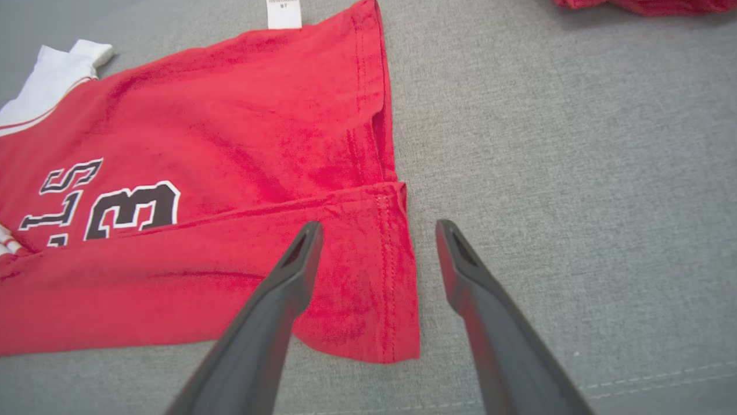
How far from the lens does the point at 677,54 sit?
161 mm

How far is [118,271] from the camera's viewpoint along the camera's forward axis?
0.588ft

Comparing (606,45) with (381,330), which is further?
(606,45)

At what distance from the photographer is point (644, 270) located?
0.13 m

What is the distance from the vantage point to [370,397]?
144 mm

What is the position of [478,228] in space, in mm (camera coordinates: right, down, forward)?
(58, 11, 151)

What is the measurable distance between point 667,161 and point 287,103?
0.741 ft

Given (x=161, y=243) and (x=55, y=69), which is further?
(x=55, y=69)

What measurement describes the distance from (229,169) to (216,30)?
156mm

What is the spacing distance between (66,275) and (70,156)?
0.11m

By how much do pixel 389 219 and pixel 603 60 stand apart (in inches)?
6.47

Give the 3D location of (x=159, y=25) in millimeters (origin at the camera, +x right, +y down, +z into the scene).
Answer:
(-218, -190, 286)

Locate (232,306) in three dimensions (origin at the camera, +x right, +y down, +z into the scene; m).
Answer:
(-0.079, 0.057, 0.165)

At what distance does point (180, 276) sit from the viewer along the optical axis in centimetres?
17.5

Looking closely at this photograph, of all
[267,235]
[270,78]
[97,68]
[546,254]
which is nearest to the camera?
[546,254]

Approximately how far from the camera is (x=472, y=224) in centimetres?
15.2

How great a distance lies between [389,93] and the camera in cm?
18.5

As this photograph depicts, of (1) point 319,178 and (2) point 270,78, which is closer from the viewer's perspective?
(1) point 319,178

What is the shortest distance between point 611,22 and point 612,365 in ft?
0.67

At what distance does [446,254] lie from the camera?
0.09 meters

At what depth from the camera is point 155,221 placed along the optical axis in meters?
0.19

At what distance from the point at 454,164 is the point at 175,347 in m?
0.20

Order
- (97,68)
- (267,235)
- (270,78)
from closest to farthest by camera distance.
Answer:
(267,235) < (270,78) < (97,68)
